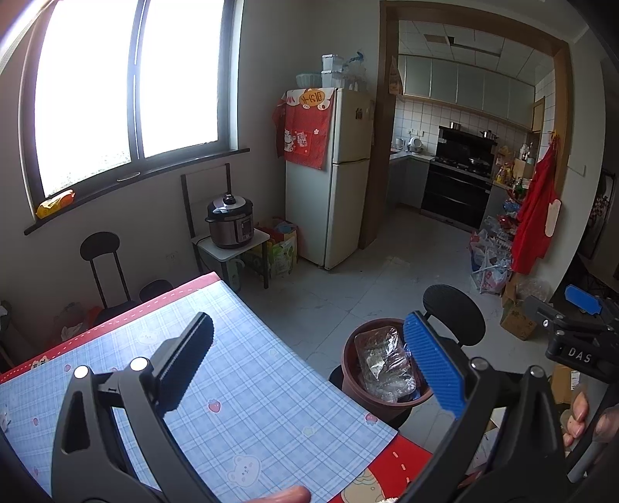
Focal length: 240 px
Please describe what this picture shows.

The picture shows a home dining area with a covered table, a refrigerator and an electric cooker, with a kitchen visible through an opening and black gripper parts in the foreground.

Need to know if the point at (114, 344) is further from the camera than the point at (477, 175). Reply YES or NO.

NO

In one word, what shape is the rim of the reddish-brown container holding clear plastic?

Round

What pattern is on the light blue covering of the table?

A plaid pattern with small cartoon motifs

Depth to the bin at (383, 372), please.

The depth is 49.4 centimeters.

